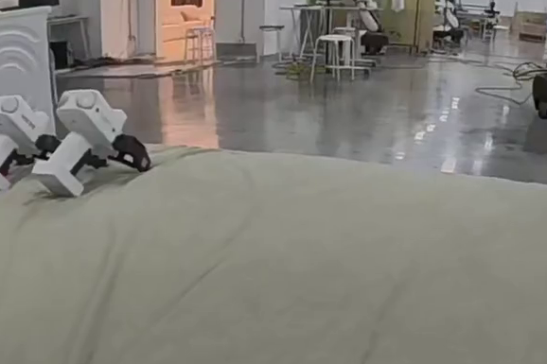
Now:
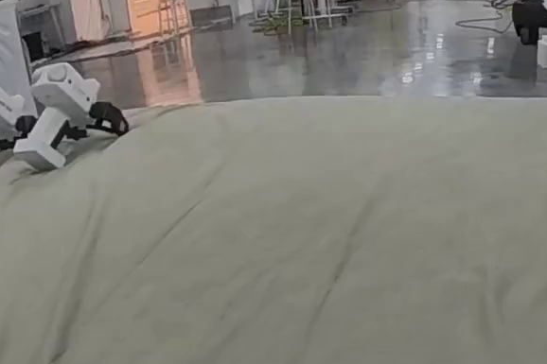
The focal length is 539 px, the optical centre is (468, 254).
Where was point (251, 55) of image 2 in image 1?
[270, 97]
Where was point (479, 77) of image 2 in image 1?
[491, 145]
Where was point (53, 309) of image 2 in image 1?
[64, 356]
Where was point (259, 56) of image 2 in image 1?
[278, 99]
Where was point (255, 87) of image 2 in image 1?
[271, 130]
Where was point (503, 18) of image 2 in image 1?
[522, 89]
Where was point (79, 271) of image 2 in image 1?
[92, 318]
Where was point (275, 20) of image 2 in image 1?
[299, 64]
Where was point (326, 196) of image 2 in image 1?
[351, 273]
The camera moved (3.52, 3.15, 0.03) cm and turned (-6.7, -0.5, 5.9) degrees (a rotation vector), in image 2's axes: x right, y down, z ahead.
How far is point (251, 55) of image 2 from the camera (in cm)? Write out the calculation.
Match in image 1: (270, 97)
Lens distortion: too large to triangulate
Estimated depth ≈ 422.5 cm
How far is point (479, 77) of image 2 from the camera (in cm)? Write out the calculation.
Match in image 1: (491, 145)
Lens distortion: too large to triangulate
Estimated depth ≈ 320.3 cm
